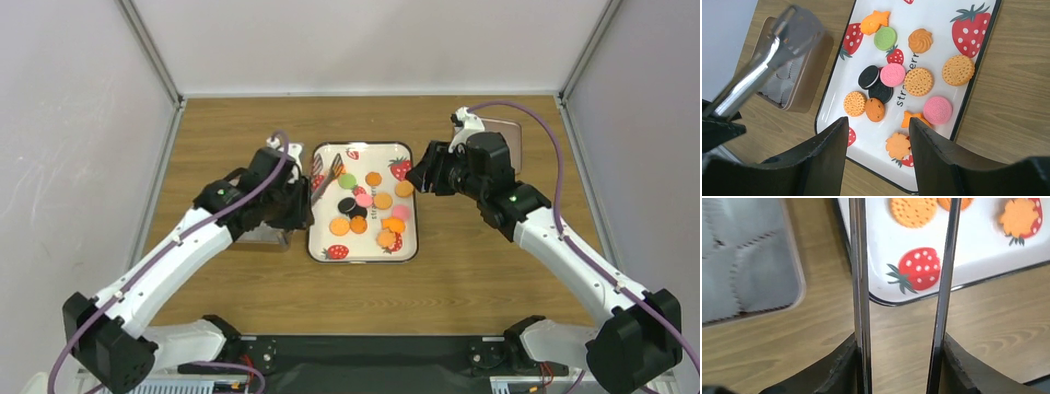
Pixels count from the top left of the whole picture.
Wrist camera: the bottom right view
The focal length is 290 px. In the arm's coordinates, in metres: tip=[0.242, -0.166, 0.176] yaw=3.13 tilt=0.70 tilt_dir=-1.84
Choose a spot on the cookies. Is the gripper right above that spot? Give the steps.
Cookies: at (913, 202)
Spot straight below the gripper: (869, 289)
Error right in the image ≈ 0.045 m
Error up in the image ≈ 0.086 m
Image right, in the arm's axes = (cos(yaw), sin(yaw)) = (cos(3.13), sin(3.13)) = (-1.000, 0.012)
Image up, in the arm's axes = (-sin(yaw), cos(yaw)) = (-0.012, -1.000)
Move = error right × image right + error up × image up = 0.045 × (-1.000, 0.012) + 0.086 × (-0.012, -1.000) = (-0.046, -0.085) m
Target = tip + move = (0.242, -0.166) + (-0.046, -0.085) = (0.196, -0.251) m
Length of the move = √((-0.046)² + (-0.085)²) = 0.097 m
Lined up (within 0.02 m)? 0.097 ≥ 0.02, so no
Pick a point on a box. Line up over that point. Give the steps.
Box: at (709, 241)
Spot straight below the gripper: (869, 289)
Error right in the image ≈ -0.137 m
Error up in the image ≈ 0.049 m
Image right, in the arm's axes = (cos(yaw), sin(yaw)) = (cos(3.13), sin(3.13)) = (-1.000, 0.012)
Image up, in the arm's axes = (-sin(yaw), cos(yaw)) = (-0.012, -1.000)
Move = error right × image right + error up × image up = -0.137 × (-1.000, 0.012) + 0.049 × (-0.012, -1.000) = (0.136, -0.051) m
Target = tip + move = (0.242, -0.166) + (0.136, -0.051) = (0.378, -0.217) m
Length of the move = √(0.136² + (-0.051)²) = 0.145 m
Already lined up (within 0.02 m)? 0.145 ≥ 0.02, so no
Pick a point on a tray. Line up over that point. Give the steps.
Tray: at (988, 252)
Spot straight below the gripper: (869, 289)
Error right in the image ≈ 0.137 m
Error up in the image ≈ 0.035 m
Image right, in the arm's axes = (cos(yaw), sin(yaw)) = (cos(3.13), sin(3.13)) = (-1.000, 0.012)
Image up, in the arm's axes = (-sin(yaw), cos(yaw)) = (-0.012, -1.000)
Move = error right × image right + error up × image up = 0.137 × (-1.000, 0.012) + 0.035 × (-0.012, -1.000) = (-0.137, -0.033) m
Target = tip + move = (0.242, -0.166) + (-0.137, -0.033) = (0.105, -0.199) m
Length of the move = √((-0.137)² + (-0.033)²) = 0.141 m
Already lined up (within 0.02 m)? 0.141 ≥ 0.02, so no
